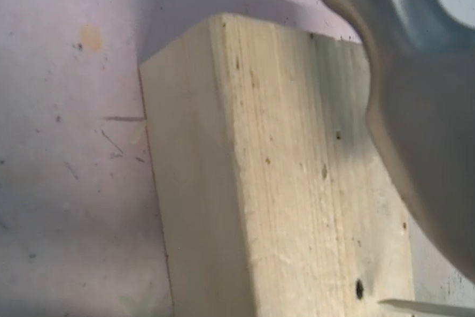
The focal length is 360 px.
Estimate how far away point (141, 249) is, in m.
0.105
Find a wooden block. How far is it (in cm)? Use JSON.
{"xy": [283, 213], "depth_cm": 9.1}
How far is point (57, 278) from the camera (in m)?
0.090
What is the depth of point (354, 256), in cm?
11.0
